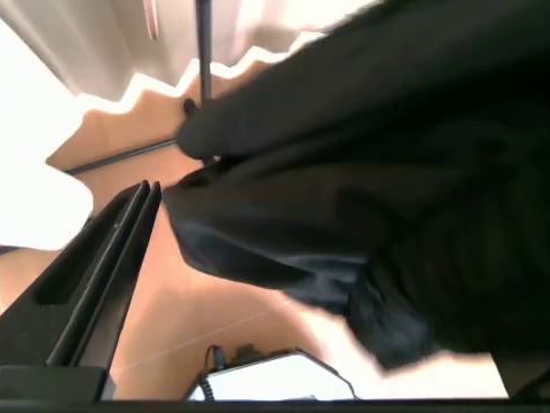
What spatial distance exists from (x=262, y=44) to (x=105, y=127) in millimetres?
577

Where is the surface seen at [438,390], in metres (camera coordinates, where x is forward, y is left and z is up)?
(1.201, -0.521, -0.588)

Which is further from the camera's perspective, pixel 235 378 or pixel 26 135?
pixel 235 378

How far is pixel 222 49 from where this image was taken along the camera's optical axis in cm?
115.8

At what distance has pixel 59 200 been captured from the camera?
26.74 inches

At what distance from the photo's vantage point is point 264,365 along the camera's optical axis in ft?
2.971

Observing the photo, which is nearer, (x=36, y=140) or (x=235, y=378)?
(x=36, y=140)

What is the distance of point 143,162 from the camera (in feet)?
3.822

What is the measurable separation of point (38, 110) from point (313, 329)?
93.2cm

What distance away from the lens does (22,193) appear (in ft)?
1.805

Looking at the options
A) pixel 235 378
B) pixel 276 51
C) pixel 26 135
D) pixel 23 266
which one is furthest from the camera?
pixel 276 51

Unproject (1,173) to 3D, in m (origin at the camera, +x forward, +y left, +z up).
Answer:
(0.485, 0.362, 0.043)

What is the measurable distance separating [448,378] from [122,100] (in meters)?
1.371

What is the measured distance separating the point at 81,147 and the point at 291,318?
2.739ft

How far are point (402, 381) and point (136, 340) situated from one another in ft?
2.713

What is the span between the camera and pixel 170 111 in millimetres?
1214

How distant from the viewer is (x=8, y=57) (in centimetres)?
58.2

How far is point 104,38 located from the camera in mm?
895

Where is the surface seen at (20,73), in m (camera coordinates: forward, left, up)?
(0.618, 0.430, 0.224)

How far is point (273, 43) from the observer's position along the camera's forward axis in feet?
4.115

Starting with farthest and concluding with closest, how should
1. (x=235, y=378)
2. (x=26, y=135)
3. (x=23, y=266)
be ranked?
(x=23, y=266) → (x=235, y=378) → (x=26, y=135)

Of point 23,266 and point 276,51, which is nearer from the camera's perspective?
point 23,266

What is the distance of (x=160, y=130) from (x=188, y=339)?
0.652 metres
